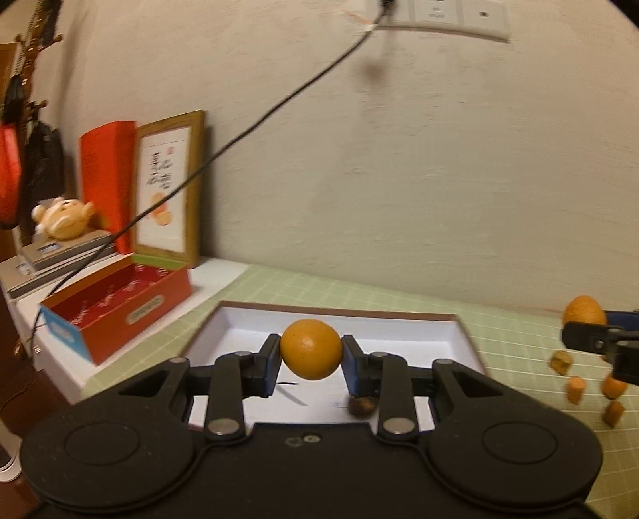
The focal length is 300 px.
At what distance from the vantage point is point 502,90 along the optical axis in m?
0.365

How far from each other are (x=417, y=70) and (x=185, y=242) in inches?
23.30

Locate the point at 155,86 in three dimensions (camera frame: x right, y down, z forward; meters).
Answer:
(-0.434, -0.504, 0.616)

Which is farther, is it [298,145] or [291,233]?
[291,233]

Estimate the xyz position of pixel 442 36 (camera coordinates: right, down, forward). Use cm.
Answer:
(22.6, -41.2, 36.5)

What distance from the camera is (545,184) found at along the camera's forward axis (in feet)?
1.285

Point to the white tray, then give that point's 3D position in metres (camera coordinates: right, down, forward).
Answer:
(403, 333), at (0.124, 0.088, 0.394)

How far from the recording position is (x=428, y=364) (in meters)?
0.352

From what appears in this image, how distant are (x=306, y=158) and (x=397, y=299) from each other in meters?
0.316

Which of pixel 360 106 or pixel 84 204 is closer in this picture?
pixel 360 106

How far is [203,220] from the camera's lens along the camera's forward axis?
0.699 metres

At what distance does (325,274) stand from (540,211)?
449 mm

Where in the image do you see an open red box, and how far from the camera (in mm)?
(120, 315), 358 mm

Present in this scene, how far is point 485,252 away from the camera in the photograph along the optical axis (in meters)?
0.482

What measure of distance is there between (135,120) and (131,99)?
80 millimetres

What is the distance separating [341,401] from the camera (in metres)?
0.302

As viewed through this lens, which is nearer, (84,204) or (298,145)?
(298,145)

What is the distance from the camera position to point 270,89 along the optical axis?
1.703 feet

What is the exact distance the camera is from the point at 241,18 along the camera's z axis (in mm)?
472
